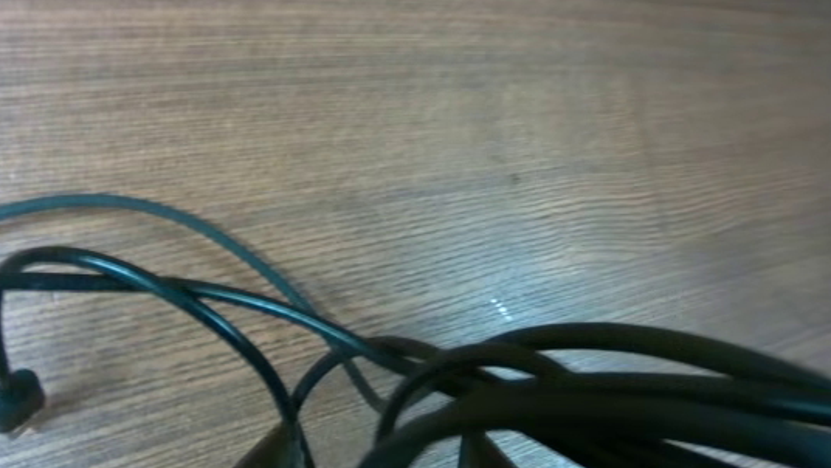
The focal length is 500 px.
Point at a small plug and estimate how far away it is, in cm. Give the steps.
Pixel: (11, 402)
Edges: (0, 384), (27, 420)
Size in pixels = sqrt((27 - 0)^2 + (420 - 384)^2) = 45 px
True size ≈ 1.3 cm
Depth = focal length * true size / size in pixels = 500 * 1.3 / 45 = 14.4 cm
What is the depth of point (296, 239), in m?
0.196
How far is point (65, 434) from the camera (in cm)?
15.9
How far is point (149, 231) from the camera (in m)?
0.177
